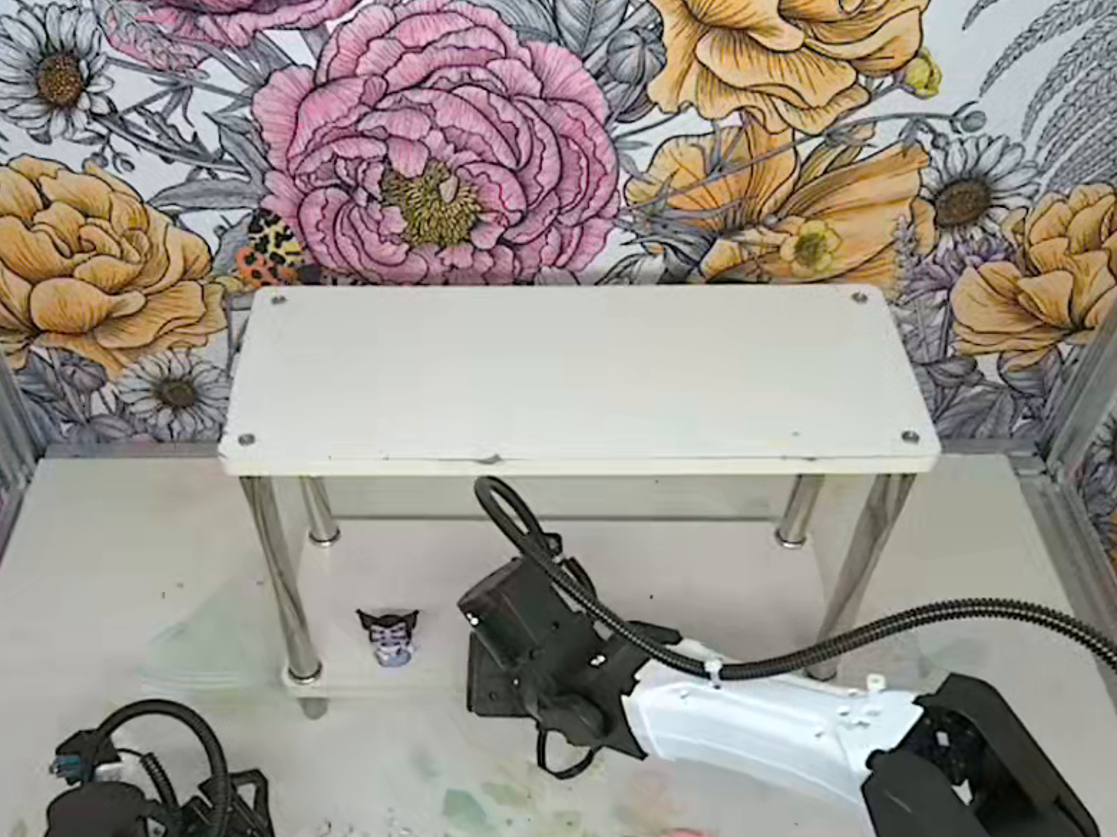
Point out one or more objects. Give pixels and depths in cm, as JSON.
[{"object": "purple black-eared figure toy", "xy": [390, 639], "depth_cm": 93.0}, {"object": "white two-tier shelf", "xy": [320, 389], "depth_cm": 79.6}]
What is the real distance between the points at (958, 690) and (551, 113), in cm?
64.8
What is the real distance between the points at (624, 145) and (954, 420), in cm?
54.3
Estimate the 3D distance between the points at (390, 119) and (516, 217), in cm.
15.1
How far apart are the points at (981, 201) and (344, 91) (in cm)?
60.7
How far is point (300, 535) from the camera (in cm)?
105.6
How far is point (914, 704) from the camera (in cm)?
56.1
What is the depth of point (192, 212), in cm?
103.4
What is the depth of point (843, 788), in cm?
56.8
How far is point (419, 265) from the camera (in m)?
1.079
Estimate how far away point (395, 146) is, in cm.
99.2
